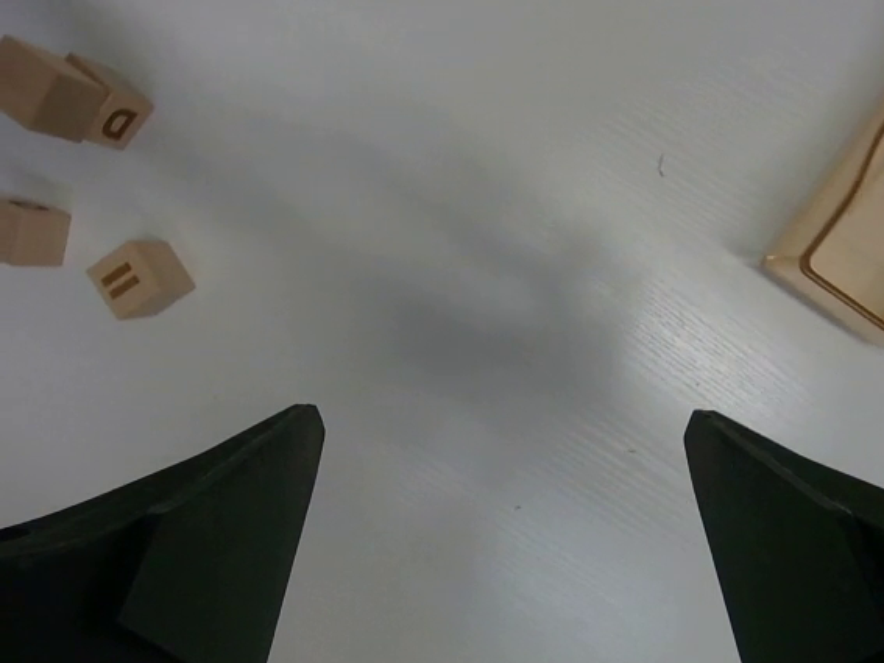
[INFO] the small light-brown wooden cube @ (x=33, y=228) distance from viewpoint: 12.2 inches
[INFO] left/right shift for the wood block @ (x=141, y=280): left: 7.1 inches
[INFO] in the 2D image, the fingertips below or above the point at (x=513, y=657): above
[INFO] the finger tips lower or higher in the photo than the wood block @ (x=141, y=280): lower
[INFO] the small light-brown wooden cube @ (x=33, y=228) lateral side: left
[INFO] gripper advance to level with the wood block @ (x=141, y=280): 5.5 inches
